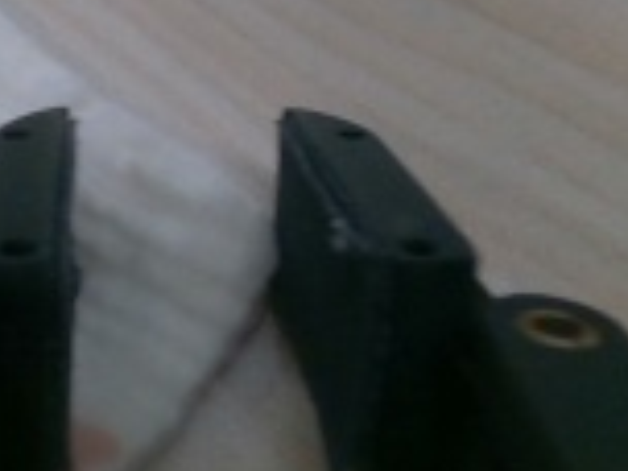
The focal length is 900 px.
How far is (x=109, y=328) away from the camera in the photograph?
91 millimetres

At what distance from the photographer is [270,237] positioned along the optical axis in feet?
0.315

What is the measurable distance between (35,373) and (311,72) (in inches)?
2.60

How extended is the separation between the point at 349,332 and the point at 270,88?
0.051m

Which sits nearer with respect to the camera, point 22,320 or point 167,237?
point 22,320

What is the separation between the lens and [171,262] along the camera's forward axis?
3.67 inches

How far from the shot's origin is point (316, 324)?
86 mm

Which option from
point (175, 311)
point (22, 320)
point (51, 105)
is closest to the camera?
point (22, 320)

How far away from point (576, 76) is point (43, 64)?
7.1 cm

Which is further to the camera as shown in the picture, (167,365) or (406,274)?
(167,365)

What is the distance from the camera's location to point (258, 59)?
4.83 inches

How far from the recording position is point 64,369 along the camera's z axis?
0.073m

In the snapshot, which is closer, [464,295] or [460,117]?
[464,295]

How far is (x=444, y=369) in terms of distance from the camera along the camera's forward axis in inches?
3.08

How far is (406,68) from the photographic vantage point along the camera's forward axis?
125 millimetres

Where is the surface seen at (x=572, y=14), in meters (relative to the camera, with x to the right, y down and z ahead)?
(0.034, -0.030, 0.131)

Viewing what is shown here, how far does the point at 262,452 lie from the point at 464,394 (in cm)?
3.7

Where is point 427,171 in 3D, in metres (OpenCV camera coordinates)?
(0.014, -0.008, 0.121)

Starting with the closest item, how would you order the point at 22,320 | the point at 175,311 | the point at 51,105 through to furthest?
the point at 22,320, the point at 175,311, the point at 51,105

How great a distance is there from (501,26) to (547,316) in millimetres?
63

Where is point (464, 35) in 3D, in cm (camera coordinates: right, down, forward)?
(2.0, -2.7, 12.8)

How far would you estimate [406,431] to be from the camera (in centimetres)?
8.0

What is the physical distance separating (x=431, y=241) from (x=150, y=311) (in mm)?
31
